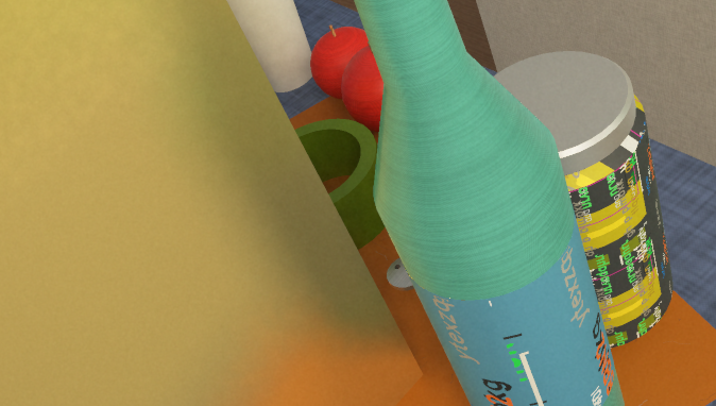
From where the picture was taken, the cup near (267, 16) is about 0.724m away.
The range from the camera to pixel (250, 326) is 0.407m.
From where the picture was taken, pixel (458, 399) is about 0.493m away.
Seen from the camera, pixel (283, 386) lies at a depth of 0.435m.
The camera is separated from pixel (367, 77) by 0.643m.
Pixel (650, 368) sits 0.464m from the camera.
